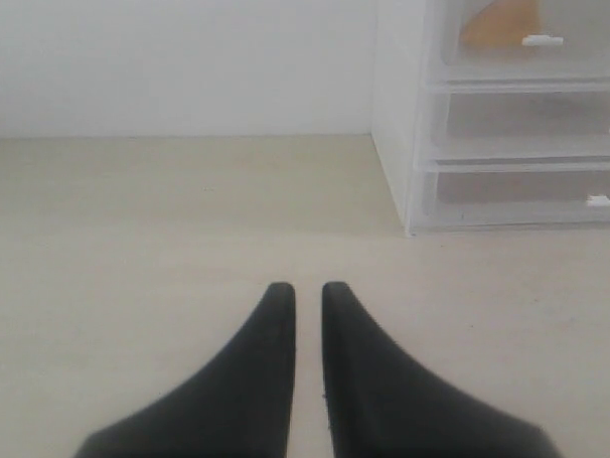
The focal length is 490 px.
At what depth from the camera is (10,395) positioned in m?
0.330

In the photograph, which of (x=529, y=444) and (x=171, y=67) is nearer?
(x=529, y=444)

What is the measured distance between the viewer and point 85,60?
1.997ft

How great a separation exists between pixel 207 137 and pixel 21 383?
406 millimetres

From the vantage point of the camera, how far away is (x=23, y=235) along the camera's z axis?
48.2cm

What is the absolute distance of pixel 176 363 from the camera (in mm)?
349

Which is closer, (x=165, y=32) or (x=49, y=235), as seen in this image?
(x=49, y=235)

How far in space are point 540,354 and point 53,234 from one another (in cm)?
43.3

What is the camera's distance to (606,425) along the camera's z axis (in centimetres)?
30.6

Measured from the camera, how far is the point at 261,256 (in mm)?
449

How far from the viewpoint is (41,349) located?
1.186 feet

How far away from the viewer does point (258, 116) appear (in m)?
0.653

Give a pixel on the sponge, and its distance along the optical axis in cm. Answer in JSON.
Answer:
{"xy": [501, 22], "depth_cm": 37.5}

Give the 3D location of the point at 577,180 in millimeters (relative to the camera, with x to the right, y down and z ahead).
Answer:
(248, -44, 451)

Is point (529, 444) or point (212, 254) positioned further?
point (212, 254)

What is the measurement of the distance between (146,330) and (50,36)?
420 millimetres

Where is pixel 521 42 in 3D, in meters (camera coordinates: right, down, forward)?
(0.170, -0.146, 0.384)

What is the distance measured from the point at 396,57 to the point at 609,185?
0.759 ft
